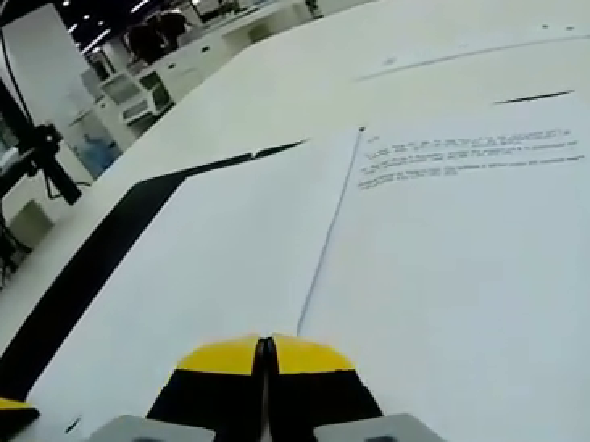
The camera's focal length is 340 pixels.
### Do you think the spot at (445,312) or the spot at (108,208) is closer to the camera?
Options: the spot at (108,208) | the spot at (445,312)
the spot at (445,312)

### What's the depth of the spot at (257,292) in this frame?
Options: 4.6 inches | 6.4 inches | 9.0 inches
6.4 inches

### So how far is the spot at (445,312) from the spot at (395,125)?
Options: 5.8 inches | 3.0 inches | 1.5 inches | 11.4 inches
5.8 inches

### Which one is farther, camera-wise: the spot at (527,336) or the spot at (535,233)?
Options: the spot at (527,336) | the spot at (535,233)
the spot at (535,233)

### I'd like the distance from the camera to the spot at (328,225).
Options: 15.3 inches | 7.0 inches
7.0 inches

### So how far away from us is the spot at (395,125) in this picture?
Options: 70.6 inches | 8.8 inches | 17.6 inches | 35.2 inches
8.8 inches

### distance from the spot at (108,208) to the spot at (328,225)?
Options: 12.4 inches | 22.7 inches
12.4 inches

